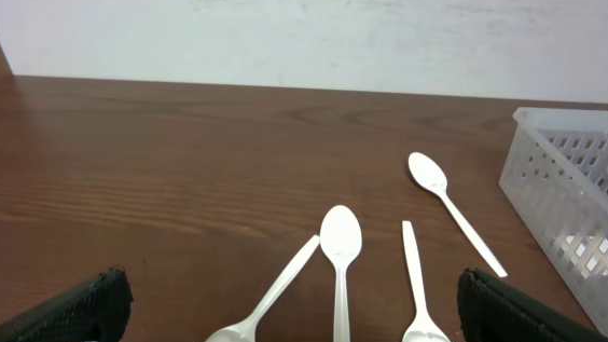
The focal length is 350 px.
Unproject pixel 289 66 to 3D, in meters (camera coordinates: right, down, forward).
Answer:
(-0.025, -0.174, 0.580)

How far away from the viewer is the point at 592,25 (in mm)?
521

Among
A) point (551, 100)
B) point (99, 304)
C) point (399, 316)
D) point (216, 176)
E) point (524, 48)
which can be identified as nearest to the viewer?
point (99, 304)

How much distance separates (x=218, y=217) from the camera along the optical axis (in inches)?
13.63

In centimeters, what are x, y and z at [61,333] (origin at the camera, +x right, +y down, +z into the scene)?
(-4.8, 3.3, 6.8)

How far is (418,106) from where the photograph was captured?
1.860 ft

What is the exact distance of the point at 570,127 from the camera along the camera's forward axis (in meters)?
0.365

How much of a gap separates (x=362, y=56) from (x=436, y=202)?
289 mm

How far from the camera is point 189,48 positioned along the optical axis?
0.572 meters

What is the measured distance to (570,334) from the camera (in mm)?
62

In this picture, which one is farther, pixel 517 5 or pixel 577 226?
pixel 517 5

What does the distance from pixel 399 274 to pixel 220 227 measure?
169mm

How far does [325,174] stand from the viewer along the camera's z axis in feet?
1.350

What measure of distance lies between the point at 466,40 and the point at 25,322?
0.609 m

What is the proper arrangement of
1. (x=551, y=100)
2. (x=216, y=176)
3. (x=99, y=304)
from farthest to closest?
(x=551, y=100), (x=216, y=176), (x=99, y=304)

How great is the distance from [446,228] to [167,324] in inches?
10.34

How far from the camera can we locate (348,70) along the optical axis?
578mm

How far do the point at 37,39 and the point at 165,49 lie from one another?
0.229m

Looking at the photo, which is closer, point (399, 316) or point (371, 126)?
point (399, 316)

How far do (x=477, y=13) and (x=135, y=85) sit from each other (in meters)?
0.564

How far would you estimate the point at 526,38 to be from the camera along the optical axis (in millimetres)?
534

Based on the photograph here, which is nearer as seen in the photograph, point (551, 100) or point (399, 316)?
point (399, 316)

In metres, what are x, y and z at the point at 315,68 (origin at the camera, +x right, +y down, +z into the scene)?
(0.018, -0.170, 0.580)
